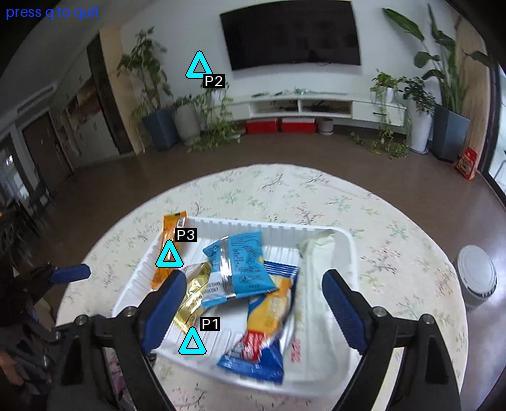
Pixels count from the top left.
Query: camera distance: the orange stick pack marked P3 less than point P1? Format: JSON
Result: {"estimate": false}
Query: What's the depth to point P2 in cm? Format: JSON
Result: {"estimate_cm": 159.5}
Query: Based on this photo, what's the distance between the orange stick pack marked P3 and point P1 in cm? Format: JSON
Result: {"estimate_cm": 11.9}
